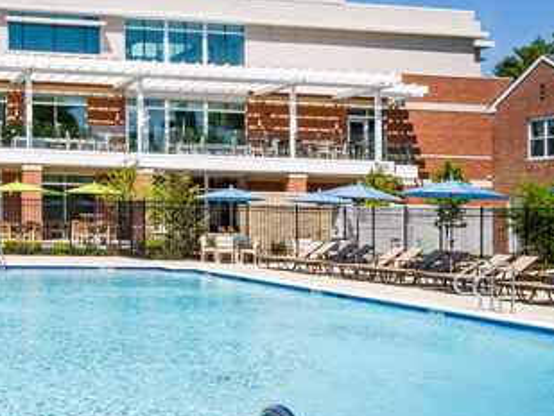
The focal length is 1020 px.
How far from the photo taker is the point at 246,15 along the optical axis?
4611 cm

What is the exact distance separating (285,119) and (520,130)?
461 inches

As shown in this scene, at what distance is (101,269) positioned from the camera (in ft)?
89.7

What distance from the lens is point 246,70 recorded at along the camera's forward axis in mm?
41170

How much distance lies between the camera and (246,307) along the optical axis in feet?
62.4

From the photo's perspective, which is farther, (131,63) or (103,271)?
(131,63)

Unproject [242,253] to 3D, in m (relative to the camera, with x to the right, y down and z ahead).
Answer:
(-1.02, 1.34, 29.84)

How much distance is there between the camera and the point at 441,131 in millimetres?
47769

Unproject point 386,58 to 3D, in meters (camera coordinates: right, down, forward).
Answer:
(5.02, -6.95, 48.30)

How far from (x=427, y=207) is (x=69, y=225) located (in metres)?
12.8

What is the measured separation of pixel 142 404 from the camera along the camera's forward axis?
9877 mm

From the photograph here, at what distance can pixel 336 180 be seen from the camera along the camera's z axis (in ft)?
141

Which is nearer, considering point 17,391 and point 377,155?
point 17,391

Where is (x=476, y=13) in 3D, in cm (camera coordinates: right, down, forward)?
(946, -932, 5028)

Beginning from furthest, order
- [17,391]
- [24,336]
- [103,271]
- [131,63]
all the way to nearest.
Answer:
[131,63]
[103,271]
[24,336]
[17,391]

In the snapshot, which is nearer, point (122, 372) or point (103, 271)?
point (122, 372)

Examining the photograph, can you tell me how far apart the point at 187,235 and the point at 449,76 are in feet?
72.0

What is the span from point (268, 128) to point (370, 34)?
7.01m

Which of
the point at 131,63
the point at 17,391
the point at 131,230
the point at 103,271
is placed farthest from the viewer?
the point at 131,63

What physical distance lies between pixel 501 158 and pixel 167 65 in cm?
1332

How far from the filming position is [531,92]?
120 feet

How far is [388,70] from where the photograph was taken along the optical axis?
48224 millimetres

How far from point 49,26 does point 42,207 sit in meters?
9.45
